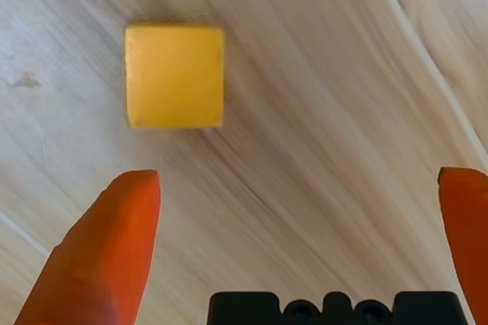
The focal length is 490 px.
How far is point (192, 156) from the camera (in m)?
0.246
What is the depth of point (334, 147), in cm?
26.6
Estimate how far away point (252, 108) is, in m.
0.247
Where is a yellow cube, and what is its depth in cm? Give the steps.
Pixel: (174, 61)
Edges: (174, 26), (174, 127)
Size in the image = 127 - 26 = 101 px
True size ≈ 4.0 cm
Depth = focal length * true size / size in the image = 490 * 4.0 / 101 = 19.4 cm
